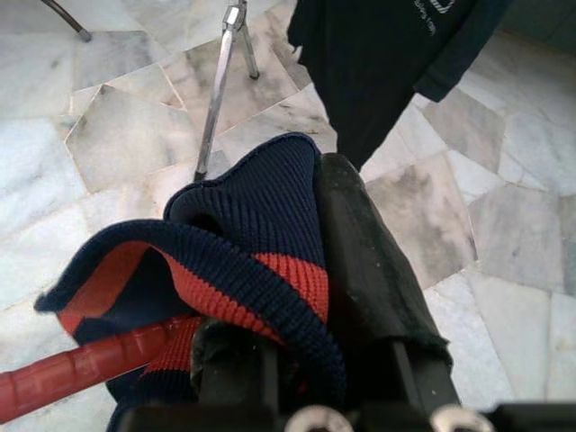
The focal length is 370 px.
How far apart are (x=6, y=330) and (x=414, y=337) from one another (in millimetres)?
868

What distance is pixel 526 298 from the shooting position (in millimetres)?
929

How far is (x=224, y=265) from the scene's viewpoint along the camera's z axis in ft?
0.216

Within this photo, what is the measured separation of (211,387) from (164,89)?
107.6cm

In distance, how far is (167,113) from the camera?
3.233 feet

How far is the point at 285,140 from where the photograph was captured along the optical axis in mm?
76

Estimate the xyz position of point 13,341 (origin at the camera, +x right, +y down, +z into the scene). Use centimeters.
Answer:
(-53.0, 25.2, 69.6)

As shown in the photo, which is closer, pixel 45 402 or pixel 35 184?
pixel 45 402

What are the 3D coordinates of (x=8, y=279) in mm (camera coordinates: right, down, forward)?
(-574, 141, 741)

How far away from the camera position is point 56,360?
104 millimetres

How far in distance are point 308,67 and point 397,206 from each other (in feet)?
1.416

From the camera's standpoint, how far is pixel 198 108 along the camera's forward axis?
1.010 metres

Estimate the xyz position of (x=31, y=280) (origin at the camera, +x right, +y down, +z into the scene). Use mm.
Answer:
(-531, 144, 747)

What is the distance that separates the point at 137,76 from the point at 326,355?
112.3 centimetres

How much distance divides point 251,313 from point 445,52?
1.640 feet

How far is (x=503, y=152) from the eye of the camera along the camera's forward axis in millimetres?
1147

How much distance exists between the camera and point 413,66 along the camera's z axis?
0.520 m

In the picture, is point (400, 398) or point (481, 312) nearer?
point (400, 398)

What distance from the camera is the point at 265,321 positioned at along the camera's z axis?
0.230ft

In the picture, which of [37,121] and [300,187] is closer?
[300,187]

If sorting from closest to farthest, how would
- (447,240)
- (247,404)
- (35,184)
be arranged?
(247,404), (35,184), (447,240)

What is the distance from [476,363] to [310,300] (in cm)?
93.2

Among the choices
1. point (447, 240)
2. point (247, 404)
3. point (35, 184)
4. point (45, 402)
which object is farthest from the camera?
point (447, 240)
